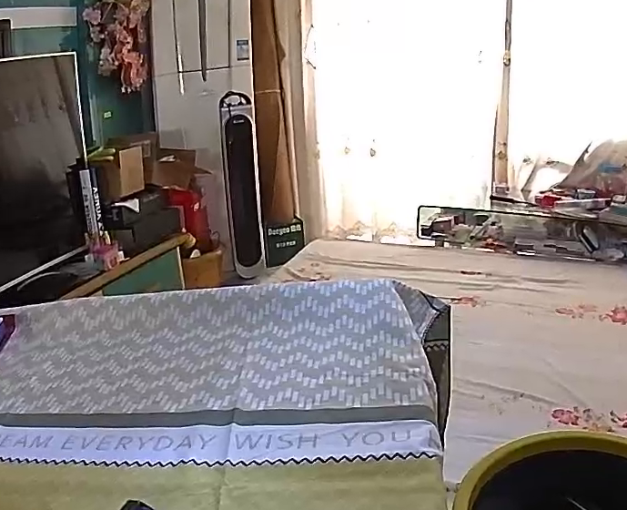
viewer distance to the point at (487, 355) = 157 centimetres
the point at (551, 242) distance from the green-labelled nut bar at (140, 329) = can't see any green-labelled nut bar
distance from camera to the point at (261, 251) = 285 centimetres
